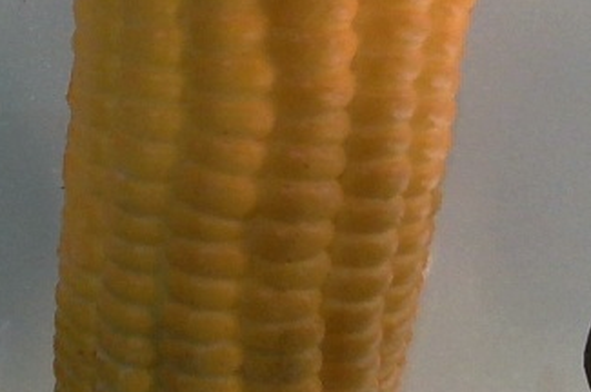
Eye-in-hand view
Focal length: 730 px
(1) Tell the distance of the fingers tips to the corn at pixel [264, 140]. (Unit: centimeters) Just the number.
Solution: 3.6
